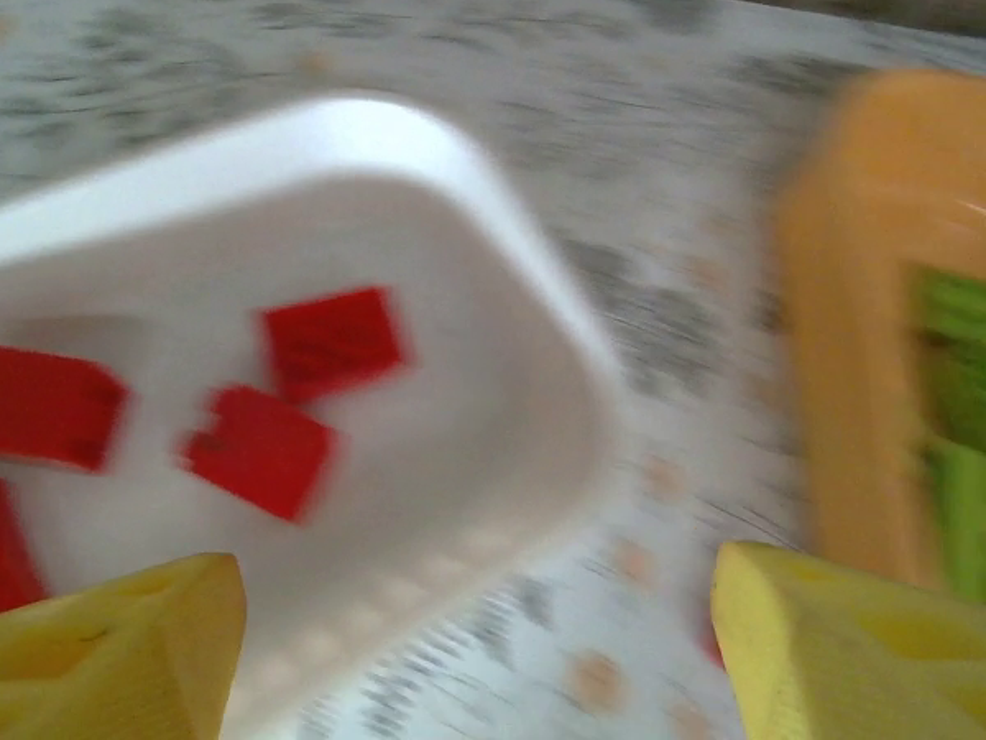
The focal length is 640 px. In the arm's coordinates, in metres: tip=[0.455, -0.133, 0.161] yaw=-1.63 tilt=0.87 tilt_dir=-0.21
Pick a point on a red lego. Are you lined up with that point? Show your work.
Red lego: at (30, 407)
Where the gripper would land if it went straight down: (405, 603)
Error right in the image ~ -0.118 m
Error up in the image ~ 0.055 m
Image right, in the arm's axes = (cos(yaw), sin(yaw)) = (cos(-1.63), sin(-1.63)) = (-0.059, -0.998)
Image up, in the arm's axes = (-sin(yaw), cos(yaw)) = (0.998, -0.059)
Move = error right * image right + error up * image up = -0.118 * (-0.059, -0.998) + 0.055 * (0.998, -0.059) = (0.062, 0.115) m
Goal = tip + move = (0.455, -0.133) + (0.062, 0.115) = (0.517, -0.018) m
Distance to move = sqrt(0.062**2 + 0.115**2) = 0.131 m
Lined up (within 0.02 m)? 0.131 >= 0.02, so no
